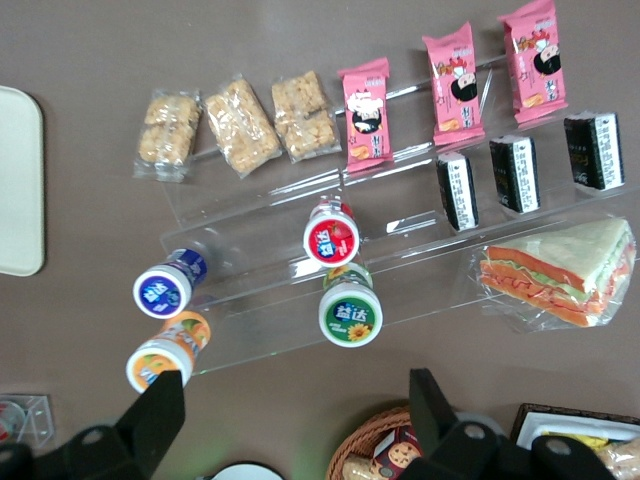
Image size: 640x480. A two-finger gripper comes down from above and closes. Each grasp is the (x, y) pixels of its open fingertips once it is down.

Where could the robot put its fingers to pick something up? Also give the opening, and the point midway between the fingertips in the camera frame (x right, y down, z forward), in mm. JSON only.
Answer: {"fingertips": [[338, 126], [392, 116]], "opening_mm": 67, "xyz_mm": [50, -146, 474]}

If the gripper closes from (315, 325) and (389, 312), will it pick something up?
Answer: Yes

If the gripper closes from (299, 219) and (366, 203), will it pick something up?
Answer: No

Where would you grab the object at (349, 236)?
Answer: [[305, 302], [382, 275]]

